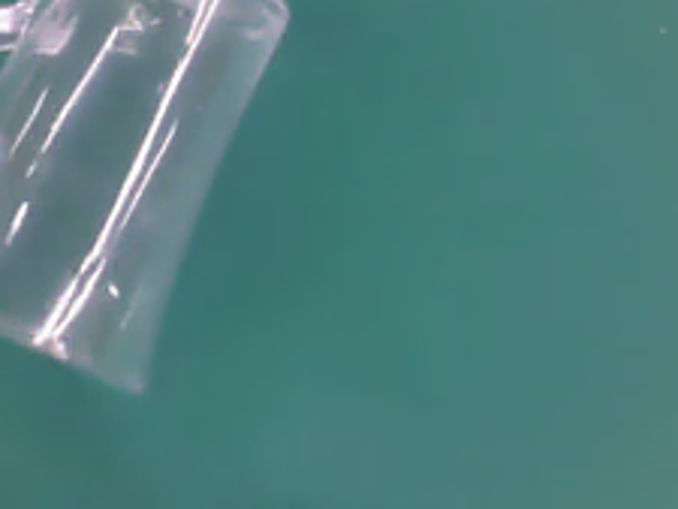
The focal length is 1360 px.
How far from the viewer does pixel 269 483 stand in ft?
1.511

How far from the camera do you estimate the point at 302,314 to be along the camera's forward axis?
46.2 cm

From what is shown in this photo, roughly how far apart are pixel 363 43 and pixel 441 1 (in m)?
0.031

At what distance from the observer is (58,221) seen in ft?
1.480

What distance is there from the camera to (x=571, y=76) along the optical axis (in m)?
0.473

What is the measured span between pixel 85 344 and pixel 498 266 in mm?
142

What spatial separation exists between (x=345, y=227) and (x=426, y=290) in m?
0.035

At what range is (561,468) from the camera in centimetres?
47.1

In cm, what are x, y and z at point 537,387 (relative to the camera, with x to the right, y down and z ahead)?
(6.7, 4.5, 47.1)

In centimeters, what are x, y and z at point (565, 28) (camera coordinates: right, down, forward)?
(7.7, -7.8, 47.2)

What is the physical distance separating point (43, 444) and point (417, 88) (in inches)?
6.86

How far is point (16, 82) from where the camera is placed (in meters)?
0.446

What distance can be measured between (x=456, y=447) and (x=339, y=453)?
0.040 metres

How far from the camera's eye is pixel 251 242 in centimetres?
46.0

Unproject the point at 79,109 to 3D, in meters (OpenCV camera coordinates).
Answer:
(-0.087, -0.048, 0.449)

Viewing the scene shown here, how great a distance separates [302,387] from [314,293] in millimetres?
32

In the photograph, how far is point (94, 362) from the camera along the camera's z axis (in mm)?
453

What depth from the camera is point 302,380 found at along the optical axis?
1.514ft
